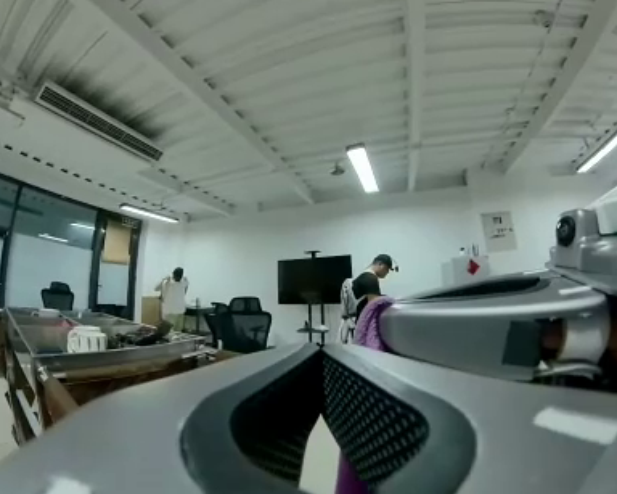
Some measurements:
Distance between pixel (391, 13) and pixel (238, 42) please
A) 3.52 m
B) 1.23 m
C) 2.08 m
D) 5.96 m
Answer: B
Is the distance from the camera to pixel (391, 13) smaller than the distance from the camera to pixel (408, 288)?
A) No
B) Yes
Answer: B
Camera distance of pixel (436, 148)?
A) 5.17 m
B) 2.81 m
Answer: B
Please tell me the depth of pixel (248, 221) as seen from the camera.
A) 2.68 m
B) 4.49 m
C) 1.60 m
D) 0.95 m
Answer: B
How far would I have to move to get from pixel (408, 288) to pixel (331, 102) in a straight line?
A) 1.33 m
B) 2.69 m
Answer: B
Hey, which is nearer the camera, pixel (331, 102) or pixel (471, 145)?
A) pixel (331, 102)
B) pixel (471, 145)
Answer: A
Work out how far pixel (238, 42) is from the camera's viewpoint.
A) 1.46 m
B) 2.70 m
Answer: A
